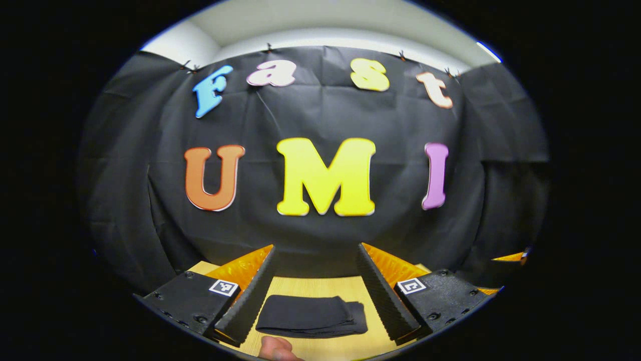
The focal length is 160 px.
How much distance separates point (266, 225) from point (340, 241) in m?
0.242

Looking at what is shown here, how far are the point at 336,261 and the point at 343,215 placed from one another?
0.188 metres

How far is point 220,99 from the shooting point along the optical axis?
1.487 ft

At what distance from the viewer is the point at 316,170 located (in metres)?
0.464

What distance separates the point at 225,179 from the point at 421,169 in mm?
684

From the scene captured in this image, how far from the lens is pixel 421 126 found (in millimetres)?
487

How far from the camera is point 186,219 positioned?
1.514 ft

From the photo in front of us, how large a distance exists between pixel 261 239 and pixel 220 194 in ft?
0.732

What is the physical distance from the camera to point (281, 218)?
0.469 metres

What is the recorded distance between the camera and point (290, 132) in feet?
1.539

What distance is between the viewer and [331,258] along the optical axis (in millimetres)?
472

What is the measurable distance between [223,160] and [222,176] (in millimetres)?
62

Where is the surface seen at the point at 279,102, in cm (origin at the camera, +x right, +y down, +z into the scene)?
(-13.2, -30.9, 46.2)

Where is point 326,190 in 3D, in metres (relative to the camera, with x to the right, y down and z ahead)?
(0.022, 0.025, 0.465)

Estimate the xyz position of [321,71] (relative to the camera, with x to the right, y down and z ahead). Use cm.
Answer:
(0.8, -47.6, 46.4)

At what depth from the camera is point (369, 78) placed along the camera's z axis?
46.3cm

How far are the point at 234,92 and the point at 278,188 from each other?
0.464 metres

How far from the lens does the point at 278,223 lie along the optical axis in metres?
0.468
